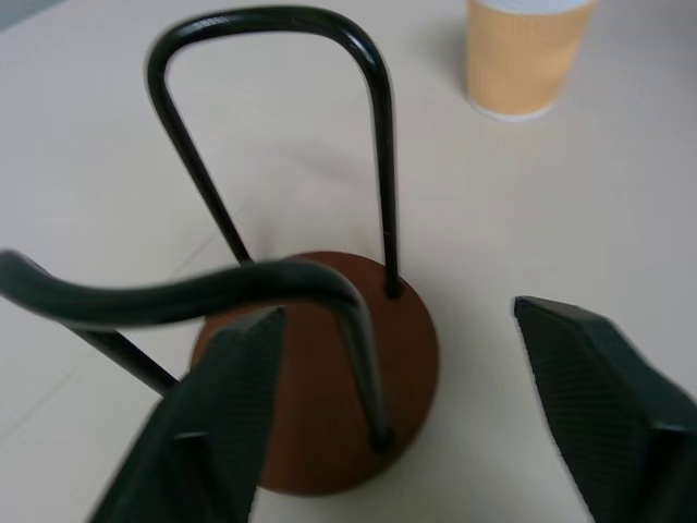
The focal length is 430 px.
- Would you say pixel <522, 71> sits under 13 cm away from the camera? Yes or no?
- no
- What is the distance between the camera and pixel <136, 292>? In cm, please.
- approx. 6.5 cm
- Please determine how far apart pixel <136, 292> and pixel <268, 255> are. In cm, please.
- approx. 16.4 cm
